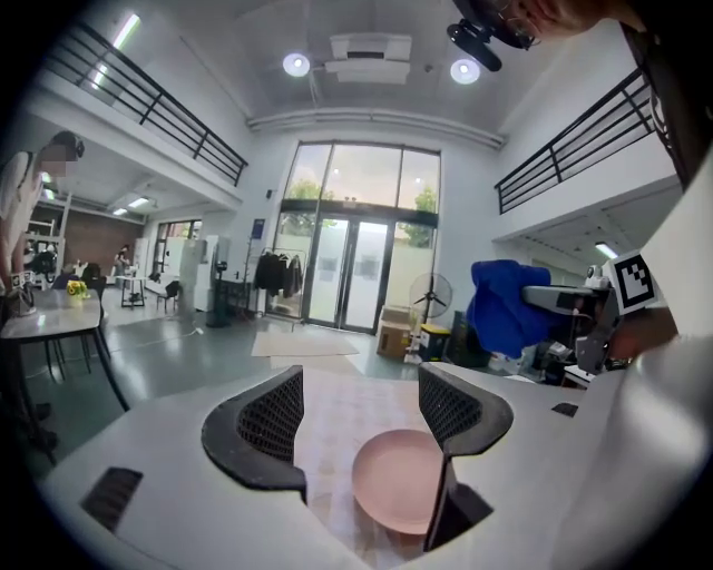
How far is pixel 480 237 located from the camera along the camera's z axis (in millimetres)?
3014

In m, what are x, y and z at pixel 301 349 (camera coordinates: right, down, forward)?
(-0.891, 0.944, 2.297)

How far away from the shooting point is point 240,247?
317.1cm

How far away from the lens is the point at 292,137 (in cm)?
315.9

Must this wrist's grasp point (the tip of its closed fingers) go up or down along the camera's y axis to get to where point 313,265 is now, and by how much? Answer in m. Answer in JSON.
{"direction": "up", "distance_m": 0.446}

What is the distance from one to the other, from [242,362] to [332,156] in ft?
14.318

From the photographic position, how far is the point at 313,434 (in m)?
0.316

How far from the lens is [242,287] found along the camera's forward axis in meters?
3.013

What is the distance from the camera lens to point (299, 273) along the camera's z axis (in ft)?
10.341

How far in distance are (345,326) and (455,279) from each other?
238.4 cm

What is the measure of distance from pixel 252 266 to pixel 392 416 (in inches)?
146.46

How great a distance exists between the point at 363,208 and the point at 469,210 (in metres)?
2.218

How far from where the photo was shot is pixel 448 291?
2.846 m

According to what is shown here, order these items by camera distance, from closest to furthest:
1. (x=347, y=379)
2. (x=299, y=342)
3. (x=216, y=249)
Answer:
1. (x=347, y=379)
2. (x=299, y=342)
3. (x=216, y=249)

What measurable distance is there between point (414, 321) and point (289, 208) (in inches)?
136.20

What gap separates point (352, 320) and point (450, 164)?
13.347 feet

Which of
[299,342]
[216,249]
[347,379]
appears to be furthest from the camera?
[216,249]

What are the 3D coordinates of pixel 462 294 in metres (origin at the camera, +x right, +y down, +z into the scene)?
(1.972, 0.202, 3.058)

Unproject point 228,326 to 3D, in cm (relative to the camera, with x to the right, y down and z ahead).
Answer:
(-230.5, 73.6, 243.6)

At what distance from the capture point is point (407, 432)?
327 millimetres

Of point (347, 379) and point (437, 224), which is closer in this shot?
point (347, 379)

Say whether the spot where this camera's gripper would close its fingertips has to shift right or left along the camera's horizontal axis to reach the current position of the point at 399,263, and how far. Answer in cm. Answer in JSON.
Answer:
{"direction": "right", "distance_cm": 73.8}

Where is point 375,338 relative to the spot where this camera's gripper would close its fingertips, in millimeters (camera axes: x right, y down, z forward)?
(255, 1031, 3140)

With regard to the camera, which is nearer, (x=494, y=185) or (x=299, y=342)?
(x=299, y=342)

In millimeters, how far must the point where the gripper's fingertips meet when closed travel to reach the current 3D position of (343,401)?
477

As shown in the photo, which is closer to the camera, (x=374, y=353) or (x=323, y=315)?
(x=374, y=353)

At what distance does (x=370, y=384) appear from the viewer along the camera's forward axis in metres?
0.580
